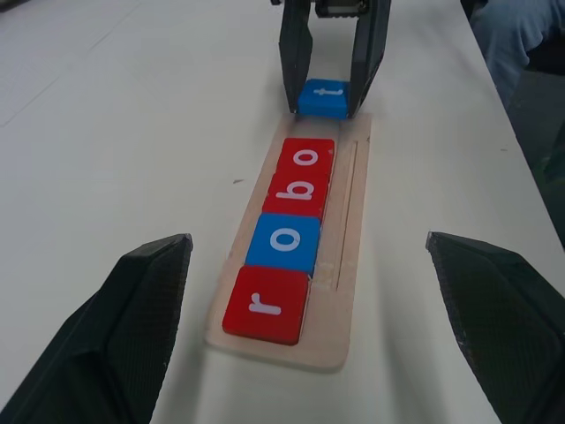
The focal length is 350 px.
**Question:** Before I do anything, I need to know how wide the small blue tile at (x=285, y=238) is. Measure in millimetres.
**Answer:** 30 mm

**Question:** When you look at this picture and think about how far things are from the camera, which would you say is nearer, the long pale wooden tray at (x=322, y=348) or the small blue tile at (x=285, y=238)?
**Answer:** the long pale wooden tray

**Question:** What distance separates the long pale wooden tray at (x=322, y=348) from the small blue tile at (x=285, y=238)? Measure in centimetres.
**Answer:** 4.9 cm

